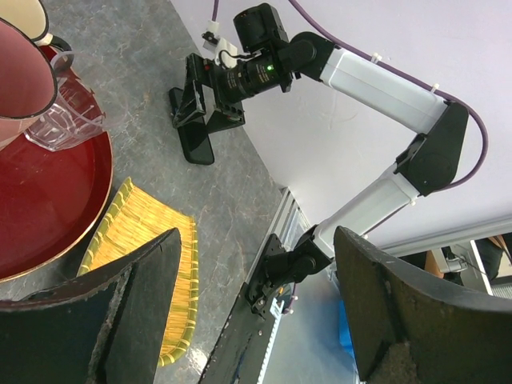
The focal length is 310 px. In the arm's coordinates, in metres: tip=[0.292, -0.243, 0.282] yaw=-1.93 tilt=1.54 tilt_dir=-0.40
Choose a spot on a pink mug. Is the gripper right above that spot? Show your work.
Pink mug: pixel (29, 84)
Going straight down, the gripper lands at: (18, 321)
Error right in the image ≈ -0.097 m, after correcting for the viewing angle (in raw pixels, the point is right of the landing spot)
Error up in the image ≈ 0.143 m
Image right, in the arm's axes = (cos(yaw), sin(yaw)) = (cos(-1.93), sin(-1.93)) = (-0.352, -0.936)
Image up, in the arm's axes = (-sin(yaw), cos(yaw)) = (0.936, -0.352)
Move = error right · image right + error up · image up = -0.097 · (-0.352, -0.936) + 0.143 · (0.936, -0.352) = (0.168, 0.040) m
Goal = tip + move = (0.292, -0.243) + (0.168, 0.040) = (0.460, -0.203) m
Distance to move = √(0.168² + 0.040²) = 0.173 m
Lined up (within 0.02 m)? 0.173 ≥ 0.02, so no
